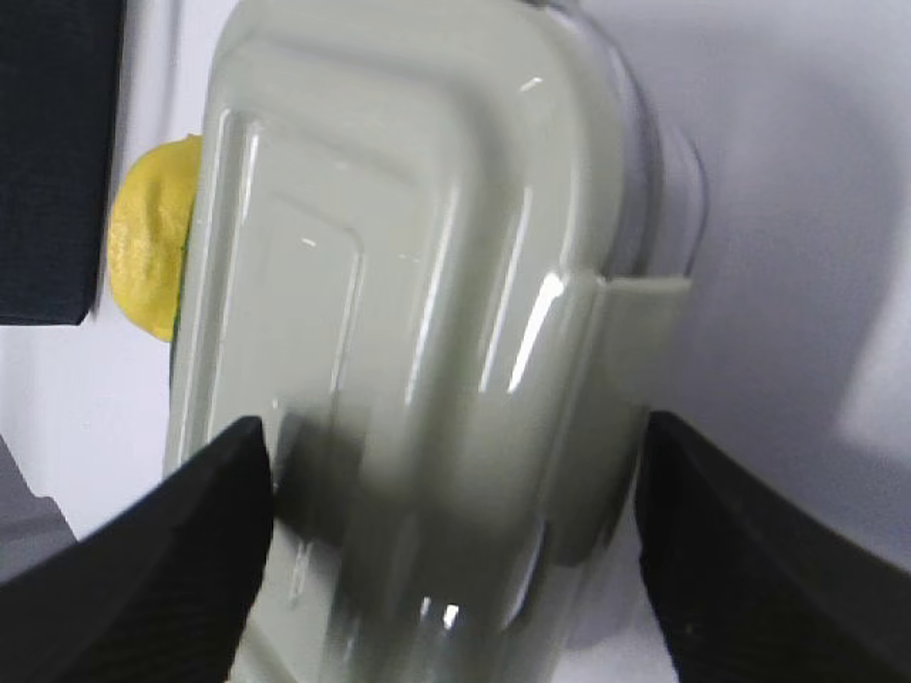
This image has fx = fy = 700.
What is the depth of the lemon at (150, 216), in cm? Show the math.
True size ≈ 5.5 cm
Edges: (134, 323), (162, 143)
Apparent size = √((162 − 134)² + (323 − 143)²) = 182 px
Distance from the camera = focal length × true size / apparent size = 700 × 5.5 / 182 = 21.2 cm
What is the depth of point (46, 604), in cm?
6.7
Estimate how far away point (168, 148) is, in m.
0.20
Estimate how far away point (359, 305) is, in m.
0.10
